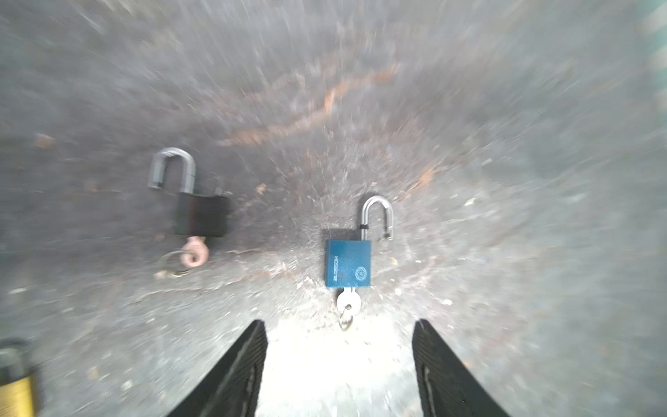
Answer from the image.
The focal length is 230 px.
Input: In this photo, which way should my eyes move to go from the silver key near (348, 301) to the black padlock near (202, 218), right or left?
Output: Left
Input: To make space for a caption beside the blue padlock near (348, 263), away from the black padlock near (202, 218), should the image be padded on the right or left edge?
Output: Right
